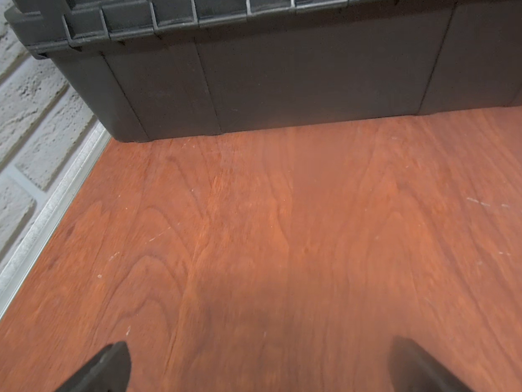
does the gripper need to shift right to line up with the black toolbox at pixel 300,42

yes

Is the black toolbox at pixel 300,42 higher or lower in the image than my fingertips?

higher

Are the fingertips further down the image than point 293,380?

no

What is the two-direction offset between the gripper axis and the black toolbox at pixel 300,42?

right: 1.0 inches, up: 3.4 inches

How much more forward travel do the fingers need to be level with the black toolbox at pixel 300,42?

5.8 inches

